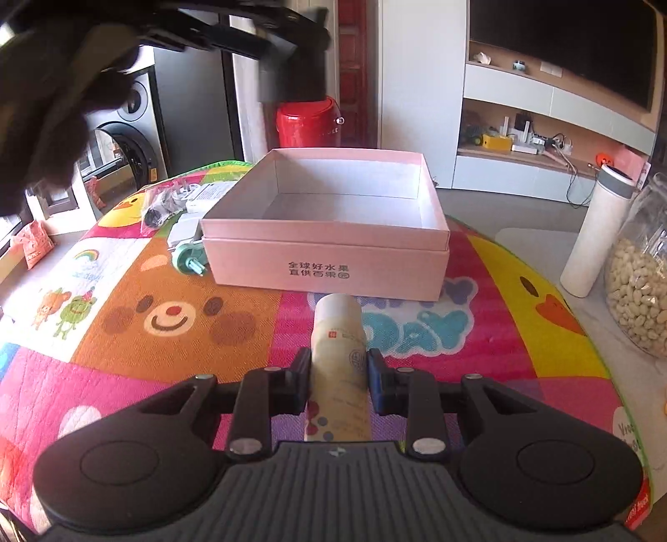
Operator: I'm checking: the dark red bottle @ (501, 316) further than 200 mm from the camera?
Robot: No dark red bottle in view.
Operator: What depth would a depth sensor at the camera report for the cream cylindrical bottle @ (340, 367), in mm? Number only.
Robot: 113
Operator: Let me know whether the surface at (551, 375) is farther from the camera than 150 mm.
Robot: Yes.
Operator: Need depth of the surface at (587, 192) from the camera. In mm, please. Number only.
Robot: 1562
